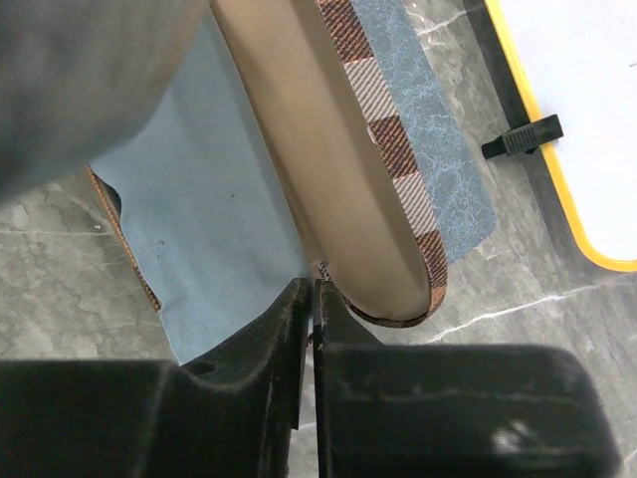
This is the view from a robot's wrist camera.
What's the camera depth reading for point x=468, y=165 (metres)? Leave out the unit.
=> 0.191
At what distance from the camera does point x=12, y=135 appear (metres)? Leave out the unit.
=> 0.144
Need the farther of point x=464, y=160 and point x=74, y=212 from the camera.
=> point x=464, y=160
What's the camera's distance to point x=568, y=347 (metres)? Leave out the unit.
=> 0.261
